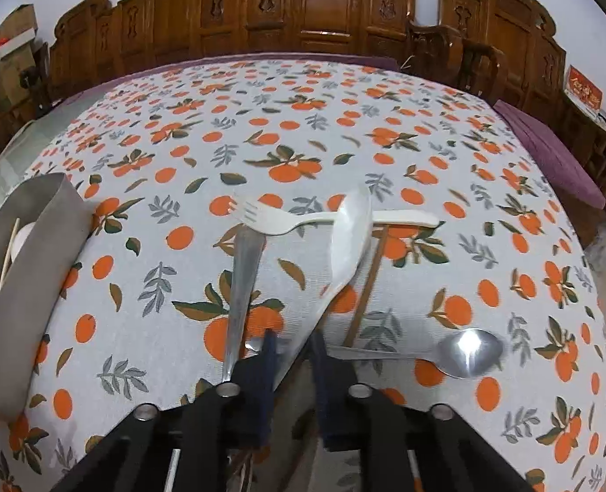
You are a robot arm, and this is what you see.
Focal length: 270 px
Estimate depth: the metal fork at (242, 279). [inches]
I'd say 6.2in.
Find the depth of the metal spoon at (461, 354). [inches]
About 4.9in.
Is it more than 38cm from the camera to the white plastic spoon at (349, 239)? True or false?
false
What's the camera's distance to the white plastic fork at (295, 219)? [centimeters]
18.5cm, roughly.
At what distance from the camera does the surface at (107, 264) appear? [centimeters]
The depth is 16.3cm.
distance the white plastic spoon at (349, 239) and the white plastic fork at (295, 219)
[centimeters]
approx 4.1cm
